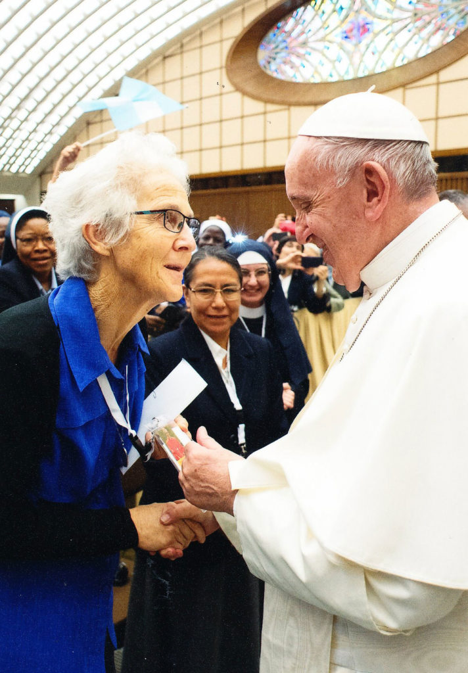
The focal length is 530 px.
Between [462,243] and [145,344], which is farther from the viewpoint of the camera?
[145,344]

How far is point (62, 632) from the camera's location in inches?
52.1

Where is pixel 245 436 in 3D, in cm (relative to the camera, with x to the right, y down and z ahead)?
(5, 42, 225)

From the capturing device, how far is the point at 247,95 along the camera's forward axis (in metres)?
11.1

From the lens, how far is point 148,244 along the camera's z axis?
1.39 metres

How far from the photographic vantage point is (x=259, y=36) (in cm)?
1101

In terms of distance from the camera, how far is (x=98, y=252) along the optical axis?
1374 millimetres

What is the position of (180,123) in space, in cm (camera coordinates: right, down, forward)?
(-125, -498, 1243)

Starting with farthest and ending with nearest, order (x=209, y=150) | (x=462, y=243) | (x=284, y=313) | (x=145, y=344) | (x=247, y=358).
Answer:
(x=209, y=150), (x=284, y=313), (x=247, y=358), (x=145, y=344), (x=462, y=243)

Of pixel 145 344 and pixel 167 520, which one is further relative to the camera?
pixel 145 344

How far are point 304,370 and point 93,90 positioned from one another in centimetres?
1279

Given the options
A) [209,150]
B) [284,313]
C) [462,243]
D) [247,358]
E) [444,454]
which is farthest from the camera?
[209,150]

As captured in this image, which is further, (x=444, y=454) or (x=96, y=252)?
(x=96, y=252)

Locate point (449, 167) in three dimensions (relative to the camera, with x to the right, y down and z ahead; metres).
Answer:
(3.76, -2.95, 9.28)

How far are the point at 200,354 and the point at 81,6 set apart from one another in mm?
11539

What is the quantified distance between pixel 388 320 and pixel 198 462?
0.58m

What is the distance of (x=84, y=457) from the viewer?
1290mm

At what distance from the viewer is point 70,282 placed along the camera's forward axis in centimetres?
139

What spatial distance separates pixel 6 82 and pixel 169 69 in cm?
379

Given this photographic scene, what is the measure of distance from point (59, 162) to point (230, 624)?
2.76 meters

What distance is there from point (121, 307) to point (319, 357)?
301 centimetres

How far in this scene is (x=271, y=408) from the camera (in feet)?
7.87

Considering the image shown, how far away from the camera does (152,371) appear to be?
2211 millimetres
